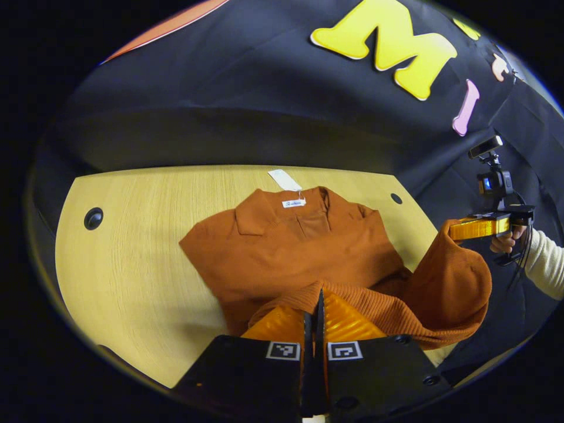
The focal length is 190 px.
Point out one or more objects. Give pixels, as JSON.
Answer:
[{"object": "garment", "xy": [296, 246]}, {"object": "white tag", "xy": [285, 180]}, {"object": "worktop", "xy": [131, 276]}, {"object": "cream sleeve", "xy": [551, 267]}]

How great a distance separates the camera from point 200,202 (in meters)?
0.272

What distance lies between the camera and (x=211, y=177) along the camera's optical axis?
312mm

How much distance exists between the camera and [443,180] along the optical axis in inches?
19.92

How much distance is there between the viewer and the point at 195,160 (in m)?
0.300

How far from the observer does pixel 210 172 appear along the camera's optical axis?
317mm

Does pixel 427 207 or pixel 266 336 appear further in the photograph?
pixel 427 207

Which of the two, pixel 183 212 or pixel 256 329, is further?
pixel 183 212

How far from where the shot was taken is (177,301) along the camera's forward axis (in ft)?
0.554

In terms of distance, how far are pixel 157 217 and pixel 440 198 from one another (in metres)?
0.827

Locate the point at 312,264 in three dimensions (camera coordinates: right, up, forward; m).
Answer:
(0.039, -0.080, 0.237)

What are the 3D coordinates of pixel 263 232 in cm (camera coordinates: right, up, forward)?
(-2.6, -3.2, 25.5)

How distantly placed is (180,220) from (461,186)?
0.847 m

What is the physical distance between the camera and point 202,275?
0.200 metres

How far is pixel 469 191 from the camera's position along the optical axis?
0.434m

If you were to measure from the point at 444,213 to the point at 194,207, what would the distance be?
0.767m

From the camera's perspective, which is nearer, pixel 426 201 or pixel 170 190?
pixel 170 190

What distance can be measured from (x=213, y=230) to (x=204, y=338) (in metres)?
0.154
